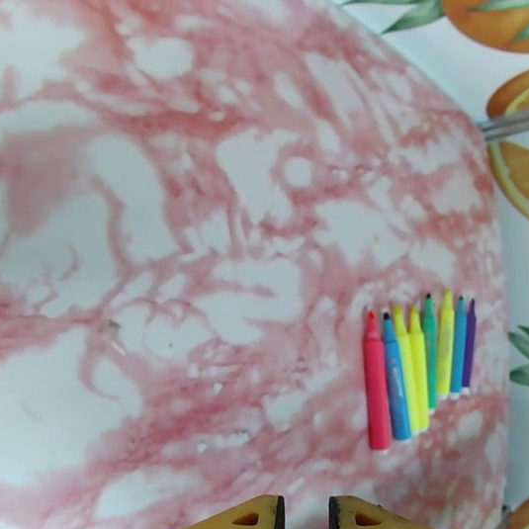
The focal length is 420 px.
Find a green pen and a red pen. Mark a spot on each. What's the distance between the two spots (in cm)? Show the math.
Green pen: at (430, 324), depth: about 41.4 cm
Red pen: at (372, 343), depth: about 34.1 cm
Difference across the image: about 7.2 cm
Depth difference = 41.4 - 34.1 = 7.3 cm
Straight-line distance = sqrt(difference across the image^2 + depth difference^2) = sqrt(7.2^2 + 7.3^2) = 10.3 cm
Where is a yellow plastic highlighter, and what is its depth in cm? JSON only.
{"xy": [399, 326], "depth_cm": 37.3}
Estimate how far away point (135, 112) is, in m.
0.213
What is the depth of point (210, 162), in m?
0.251
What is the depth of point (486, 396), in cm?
55.3
